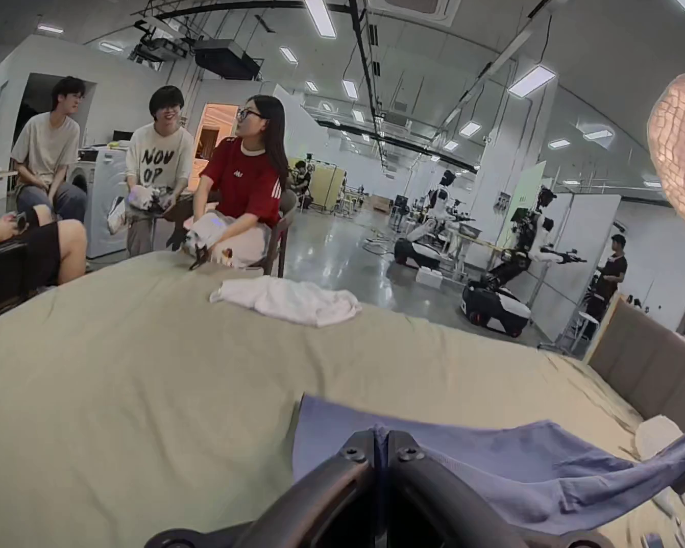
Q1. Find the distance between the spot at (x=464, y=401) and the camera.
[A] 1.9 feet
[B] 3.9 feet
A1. [A] 1.9 feet

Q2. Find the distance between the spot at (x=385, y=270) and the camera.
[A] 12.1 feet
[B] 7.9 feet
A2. [A] 12.1 feet

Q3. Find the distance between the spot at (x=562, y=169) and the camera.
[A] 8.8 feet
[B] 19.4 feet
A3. [B] 19.4 feet

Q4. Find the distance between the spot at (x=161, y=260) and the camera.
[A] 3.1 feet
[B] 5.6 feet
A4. [A] 3.1 feet

